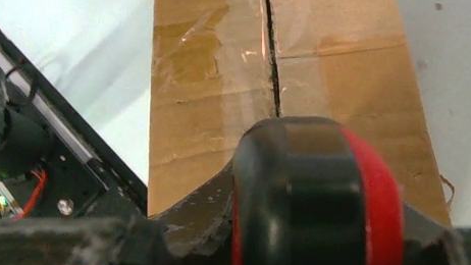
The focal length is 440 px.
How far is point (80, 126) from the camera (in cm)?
47.8
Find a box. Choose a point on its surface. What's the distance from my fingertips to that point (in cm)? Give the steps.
Where the fingertips would meet: pixel (294, 150), depth ≈ 14.9 cm
Box: pixel (281, 38), depth ≈ 22.4 cm
Ahead = object depth − fingertip depth = 22.4 − 14.9 = 7.5 cm
Right of the fingertips ≈ -0.7 cm
Down from the fingertips ≈ -4.8 cm
Total distance = √(ahead² + right² + down²) = √(7.5² + (-0.7)² + (-4.8)²) = 8.9 cm
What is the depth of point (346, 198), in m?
0.06
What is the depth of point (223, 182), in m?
0.10
